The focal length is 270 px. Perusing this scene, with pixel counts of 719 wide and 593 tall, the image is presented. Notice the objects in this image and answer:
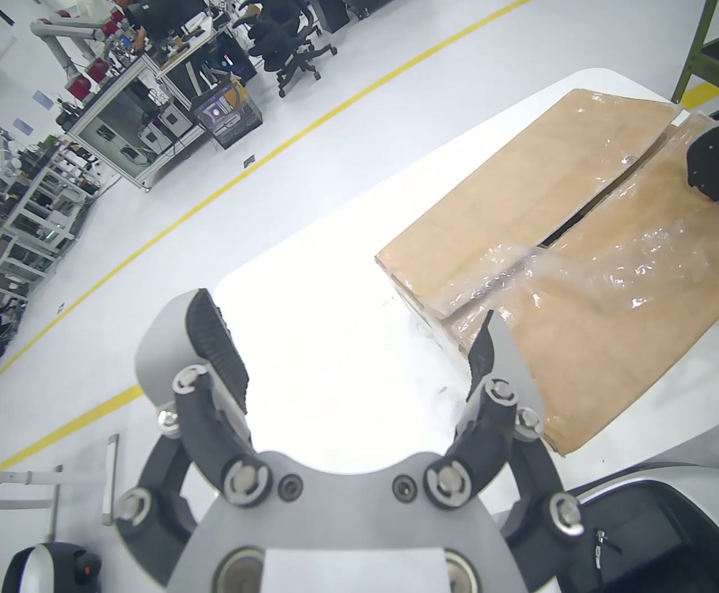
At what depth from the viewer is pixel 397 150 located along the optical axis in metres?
1.55

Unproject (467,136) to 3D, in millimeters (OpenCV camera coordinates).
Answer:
(241, -334, 533)

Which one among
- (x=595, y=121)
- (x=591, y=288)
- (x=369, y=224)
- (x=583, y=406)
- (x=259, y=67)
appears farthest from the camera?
(x=259, y=67)

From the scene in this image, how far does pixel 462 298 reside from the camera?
9.43 inches

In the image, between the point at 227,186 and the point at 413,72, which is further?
the point at 227,186

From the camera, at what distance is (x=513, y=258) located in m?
0.24

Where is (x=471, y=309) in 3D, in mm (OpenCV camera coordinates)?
(107, 8, 234)

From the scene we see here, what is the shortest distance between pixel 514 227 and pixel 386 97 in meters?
2.09

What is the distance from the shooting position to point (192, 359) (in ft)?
0.27

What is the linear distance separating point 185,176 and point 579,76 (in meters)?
3.22

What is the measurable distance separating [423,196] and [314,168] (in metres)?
1.50

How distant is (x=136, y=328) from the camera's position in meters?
1.90

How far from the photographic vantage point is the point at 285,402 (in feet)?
1.52

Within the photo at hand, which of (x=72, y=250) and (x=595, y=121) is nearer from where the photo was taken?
(x=595, y=121)

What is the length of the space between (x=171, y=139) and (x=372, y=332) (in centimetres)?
344.0

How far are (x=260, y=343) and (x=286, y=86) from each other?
3.11 meters

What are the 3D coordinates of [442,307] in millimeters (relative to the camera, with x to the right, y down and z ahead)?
(84, 7, 241)

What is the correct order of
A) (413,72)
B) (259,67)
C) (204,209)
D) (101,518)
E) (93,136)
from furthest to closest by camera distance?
(259,67)
(93,136)
(204,209)
(413,72)
(101,518)

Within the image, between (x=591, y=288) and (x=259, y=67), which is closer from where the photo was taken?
(x=591, y=288)

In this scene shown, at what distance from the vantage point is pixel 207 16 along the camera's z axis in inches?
101.88

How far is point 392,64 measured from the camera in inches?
78.94

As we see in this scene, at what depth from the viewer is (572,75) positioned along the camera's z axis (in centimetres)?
49.4

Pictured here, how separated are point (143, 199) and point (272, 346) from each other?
351.5 centimetres
